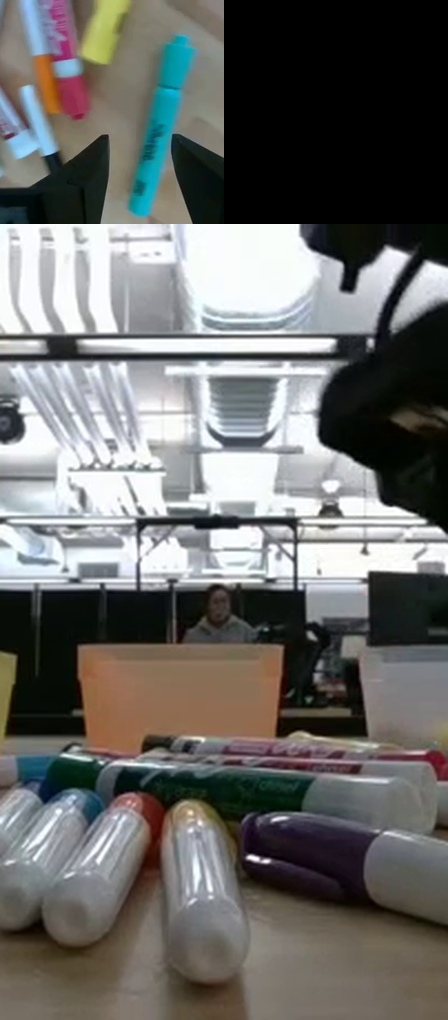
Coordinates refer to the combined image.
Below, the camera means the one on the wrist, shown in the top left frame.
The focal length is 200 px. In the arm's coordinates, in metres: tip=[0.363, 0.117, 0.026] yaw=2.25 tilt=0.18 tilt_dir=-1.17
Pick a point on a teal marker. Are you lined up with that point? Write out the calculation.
Teal marker: pixel (158, 148)
Spot straight below the gripper: (147, 131)
Offset right in the picture: about 0.007 m
Offset up in the picture: about -0.010 m
Picture right, in the arm's axes = (cos(yaw), sin(yaw)) = (cos(2.25), sin(2.25)) = (-0.628, 0.778)
Picture up, in the arm's axes = (-sin(yaw), cos(yaw)) = (-0.778, -0.628)
Move = offset right * picture right + offset up * picture up = 0.007 * (-0.628, 0.778) + (-0.010) * (-0.778, -0.628) = (0.003, 0.012) m
New position = tip + move = (0.363, 0.117) + (0.003, 0.012) = (0.366, 0.129) m
Length of the move = sqrt(0.003^2 + 0.012^2) = 0.012 m
Lined up (within 0.02 m)? 0.012 < 0.02, so yes
